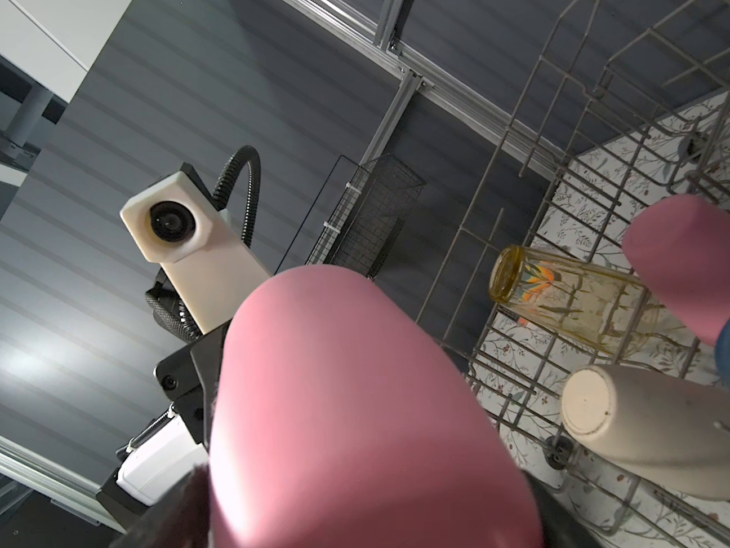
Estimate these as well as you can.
Pick the beige cup seen at (657, 435) as your reference: is the pink cup seen at (351, 441) to the left or to the right in the frame? Answer: left
Does sliding the beige cup seen at (657, 435) across to the pink cup seen at (351, 441) bring it closer to the camera or take it farther from the camera? Answer: closer
